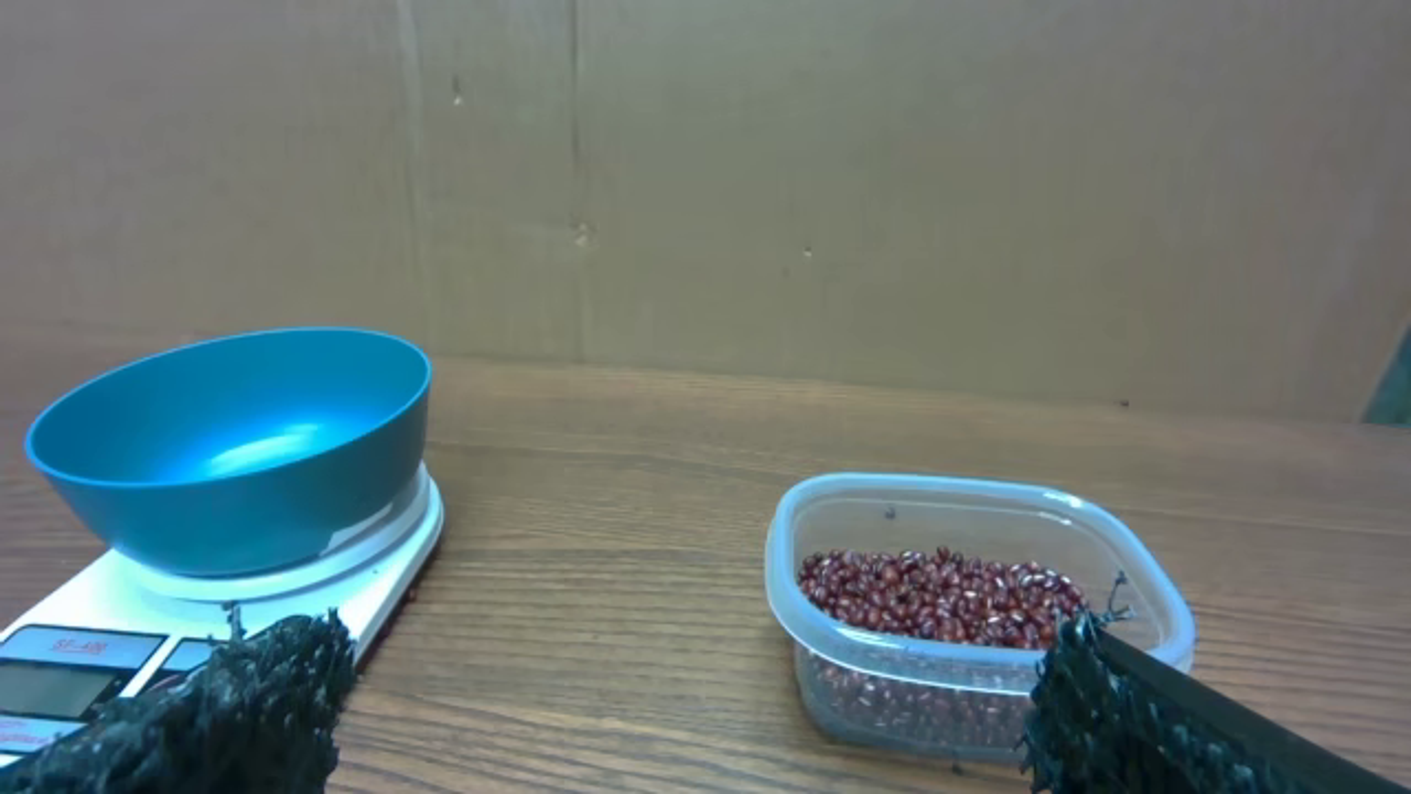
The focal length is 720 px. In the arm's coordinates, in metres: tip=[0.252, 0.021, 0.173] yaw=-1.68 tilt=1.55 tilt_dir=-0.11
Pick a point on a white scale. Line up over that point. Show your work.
White scale: at (65, 647)
Spot straight below the gripper: below the picture
Offset right in the picture ≈ -0.266 m
Offset up in the picture ≈ 0.154 m
Picture right, in the arm's axes = (cos(yaw), sin(yaw)) = (cos(-1.68), sin(-1.68)) = (-0.109, -0.994)
Picture up, in the arm's axes = (-sin(yaw), cos(yaw)) = (0.994, -0.109)
Move = offset right × picture right + offset up × picture up = -0.266 × (-0.109, -0.994) + 0.154 × (0.994, -0.109) = (0.182, 0.248) m
Target = tip + move = (0.252, 0.021) + (0.182, 0.248) = (0.434, 0.269) m
Length of the move = √(0.182² + 0.248²) = 0.308 m
Lined up to begin with (within 0.02 m)? 0.308 ≥ 0.02, so no
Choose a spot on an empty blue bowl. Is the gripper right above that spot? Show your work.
Empty blue bowl: at (232, 444)
Spot straight below the gripper: below the picture
Offset right in the picture ≈ -0.261 m
Offset up in the picture ≈ 0.278 m
Picture right, in the arm's axes = (cos(yaw), sin(yaw)) = (cos(-1.68), sin(-1.68)) = (-0.109, -0.994)
Picture up, in the arm's axes = (-sin(yaw), cos(yaw)) = (0.994, -0.109)
Move = offset right × picture right + offset up × picture up = -0.261 × (-0.109, -0.994) + 0.278 × (0.994, -0.109) = (0.305, 0.229) m
Target = tip + move = (0.252, 0.021) + (0.305, 0.229) = (0.557, 0.250) m
Length of the move = √(0.305² + 0.229²) = 0.381 m
Lined up (within 0.02 m)? 0.381 ≥ 0.02, so no
